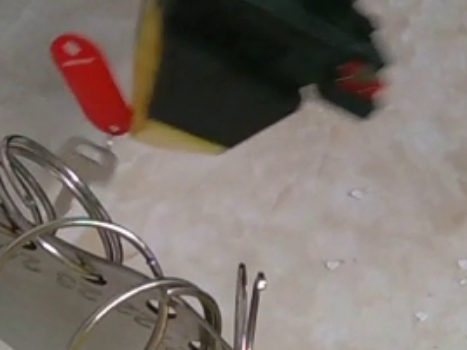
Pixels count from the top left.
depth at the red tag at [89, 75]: 10.2 inches
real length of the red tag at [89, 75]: 1.7 inches
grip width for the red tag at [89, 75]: 0.7 inches
